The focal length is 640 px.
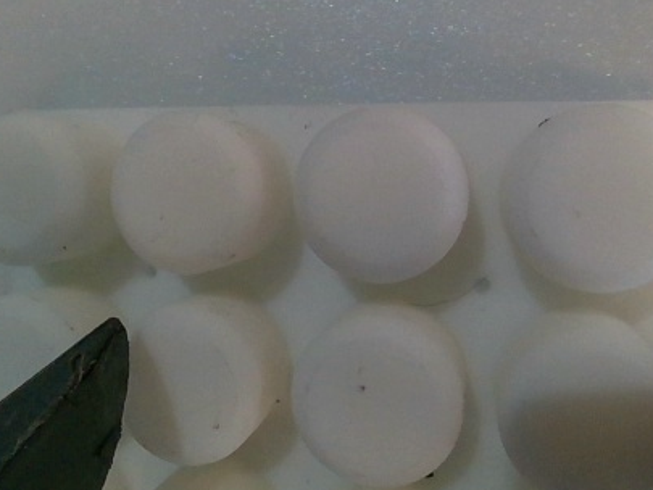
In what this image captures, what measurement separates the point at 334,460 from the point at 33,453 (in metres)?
0.041

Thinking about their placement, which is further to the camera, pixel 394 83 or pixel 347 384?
pixel 394 83

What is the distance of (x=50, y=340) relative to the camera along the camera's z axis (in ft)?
0.351

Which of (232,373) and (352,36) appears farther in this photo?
(352,36)

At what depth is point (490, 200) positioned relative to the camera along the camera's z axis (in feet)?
0.334

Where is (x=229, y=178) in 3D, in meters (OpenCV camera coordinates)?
(-0.015, -0.010, 0.097)

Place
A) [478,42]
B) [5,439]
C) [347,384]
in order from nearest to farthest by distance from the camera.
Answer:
[5,439] → [347,384] → [478,42]

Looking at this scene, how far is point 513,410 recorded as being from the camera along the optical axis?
0.090 m

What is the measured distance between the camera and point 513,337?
10.2cm

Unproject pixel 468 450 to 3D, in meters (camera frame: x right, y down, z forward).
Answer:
(0.023, 0.033, 0.105)

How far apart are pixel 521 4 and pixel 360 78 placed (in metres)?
0.034

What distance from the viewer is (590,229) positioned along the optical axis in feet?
0.281

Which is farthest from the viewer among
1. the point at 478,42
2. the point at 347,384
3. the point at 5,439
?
the point at 478,42

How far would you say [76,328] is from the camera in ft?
0.353

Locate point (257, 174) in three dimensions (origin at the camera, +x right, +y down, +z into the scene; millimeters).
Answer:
(-11, -11, 98)

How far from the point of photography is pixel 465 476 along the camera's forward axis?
0.105m

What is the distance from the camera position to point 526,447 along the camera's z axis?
89 mm

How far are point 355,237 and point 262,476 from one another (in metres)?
0.047

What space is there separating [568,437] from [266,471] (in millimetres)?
51

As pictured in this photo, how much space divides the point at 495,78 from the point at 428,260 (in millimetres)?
48

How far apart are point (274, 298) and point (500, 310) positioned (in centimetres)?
3.7

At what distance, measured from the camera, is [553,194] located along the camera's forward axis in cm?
8.7

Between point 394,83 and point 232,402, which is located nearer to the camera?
point 232,402
